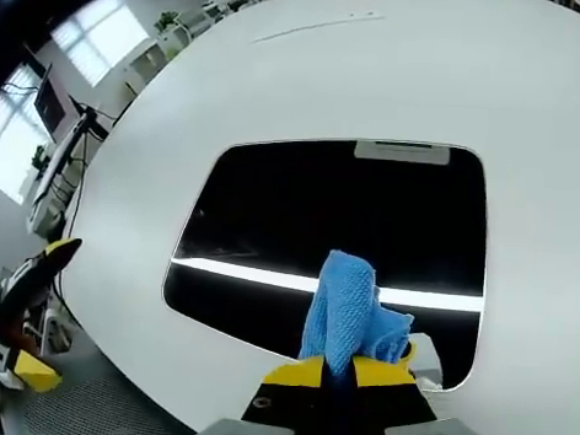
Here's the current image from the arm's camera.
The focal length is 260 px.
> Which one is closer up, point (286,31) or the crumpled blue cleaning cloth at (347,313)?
the crumpled blue cleaning cloth at (347,313)
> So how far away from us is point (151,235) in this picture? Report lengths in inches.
approximately 9.8 in
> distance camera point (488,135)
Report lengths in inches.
approximately 6.1 in
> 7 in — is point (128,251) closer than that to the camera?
no
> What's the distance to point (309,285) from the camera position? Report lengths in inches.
approximately 5.8 in
